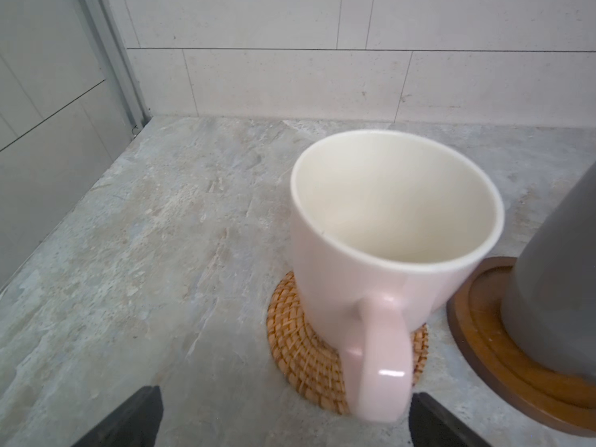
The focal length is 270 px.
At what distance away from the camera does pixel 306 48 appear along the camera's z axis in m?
0.377

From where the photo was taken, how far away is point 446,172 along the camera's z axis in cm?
12.4

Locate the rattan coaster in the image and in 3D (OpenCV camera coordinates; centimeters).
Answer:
(306, 364), at (0.5, 8.3, 16.2)

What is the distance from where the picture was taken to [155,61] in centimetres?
39.6

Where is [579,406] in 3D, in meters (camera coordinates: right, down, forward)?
(0.156, 0.095, 0.148)

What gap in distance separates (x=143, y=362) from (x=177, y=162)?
0.755ft

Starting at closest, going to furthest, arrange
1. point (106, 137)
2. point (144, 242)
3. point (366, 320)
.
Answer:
point (366, 320) < point (144, 242) < point (106, 137)

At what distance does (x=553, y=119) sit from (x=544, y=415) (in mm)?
416

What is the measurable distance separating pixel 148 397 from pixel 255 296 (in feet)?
0.403

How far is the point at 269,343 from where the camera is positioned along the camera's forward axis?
0.175 metres

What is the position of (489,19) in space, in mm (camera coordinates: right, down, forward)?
(228, -226, 352)

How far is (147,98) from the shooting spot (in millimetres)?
424

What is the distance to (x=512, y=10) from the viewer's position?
0.347 metres

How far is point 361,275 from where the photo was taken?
0.289 ft

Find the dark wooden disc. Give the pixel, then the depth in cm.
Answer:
(519, 364), 16.3 cm

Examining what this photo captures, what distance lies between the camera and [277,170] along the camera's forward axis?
1.035ft

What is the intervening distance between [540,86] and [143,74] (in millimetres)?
554

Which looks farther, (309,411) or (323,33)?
(323,33)

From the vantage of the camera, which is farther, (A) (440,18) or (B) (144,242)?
(A) (440,18)
